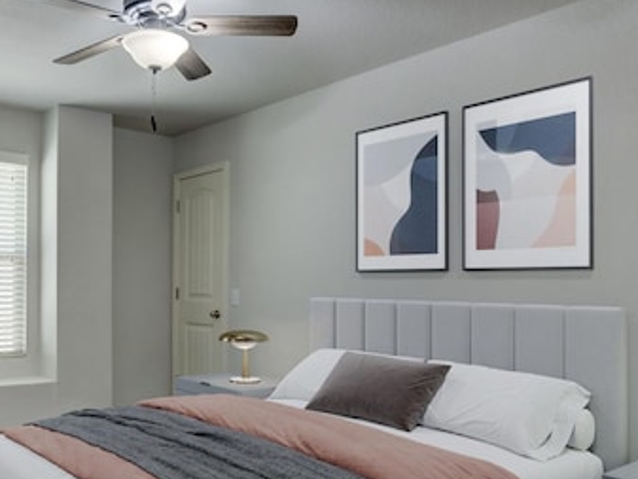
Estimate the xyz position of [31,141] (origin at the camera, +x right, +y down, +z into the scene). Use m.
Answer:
(-2.25, -0.78, 4.88)

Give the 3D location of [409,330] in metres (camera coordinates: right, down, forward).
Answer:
(0.50, 0.52, 3.80)

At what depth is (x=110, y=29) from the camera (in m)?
3.43

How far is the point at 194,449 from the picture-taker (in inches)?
91.4

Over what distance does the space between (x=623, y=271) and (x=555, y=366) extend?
516 mm

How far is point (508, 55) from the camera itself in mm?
3628

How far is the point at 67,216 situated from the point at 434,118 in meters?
2.73

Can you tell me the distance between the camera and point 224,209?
16.9 ft

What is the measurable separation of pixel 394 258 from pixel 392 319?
37cm

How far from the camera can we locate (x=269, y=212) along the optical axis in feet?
15.8

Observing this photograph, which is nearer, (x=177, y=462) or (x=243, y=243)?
(x=177, y=462)

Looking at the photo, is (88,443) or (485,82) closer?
(88,443)

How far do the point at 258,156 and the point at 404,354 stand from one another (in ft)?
6.40

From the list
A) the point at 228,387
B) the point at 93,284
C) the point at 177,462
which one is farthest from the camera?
the point at 93,284

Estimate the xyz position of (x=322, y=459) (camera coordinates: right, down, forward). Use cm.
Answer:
(1, 78, 229)

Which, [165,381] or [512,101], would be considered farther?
[165,381]

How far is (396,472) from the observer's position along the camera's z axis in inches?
82.3

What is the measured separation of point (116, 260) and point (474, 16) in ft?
11.0

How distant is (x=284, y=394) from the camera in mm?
3725

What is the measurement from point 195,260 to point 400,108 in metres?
2.26

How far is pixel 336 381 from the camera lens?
336 cm

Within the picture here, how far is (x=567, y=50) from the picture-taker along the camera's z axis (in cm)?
341

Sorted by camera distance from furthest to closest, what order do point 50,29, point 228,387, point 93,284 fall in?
point 93,284 > point 228,387 > point 50,29
